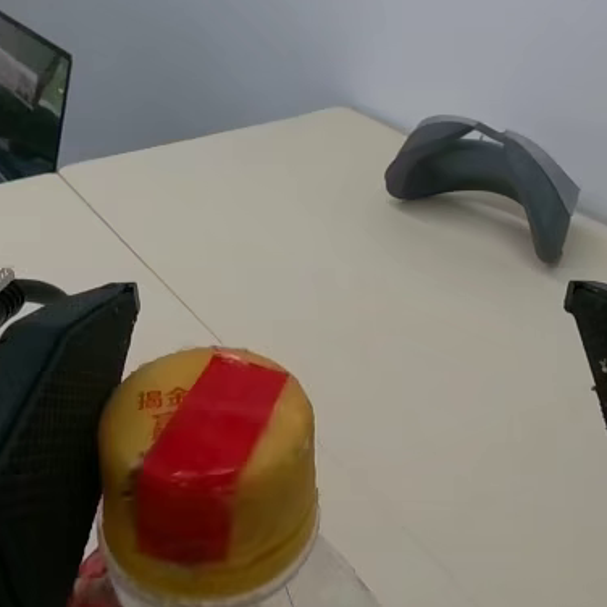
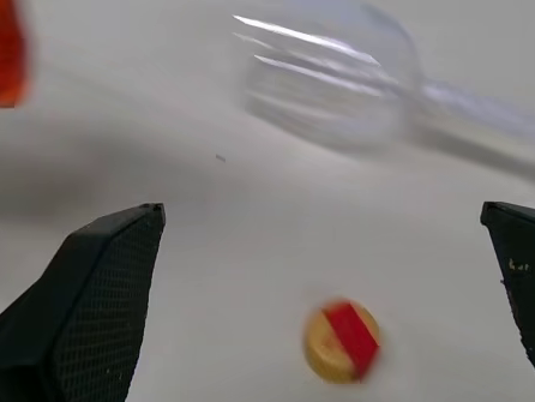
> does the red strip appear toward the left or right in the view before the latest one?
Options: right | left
left
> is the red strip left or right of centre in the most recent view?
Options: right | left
right
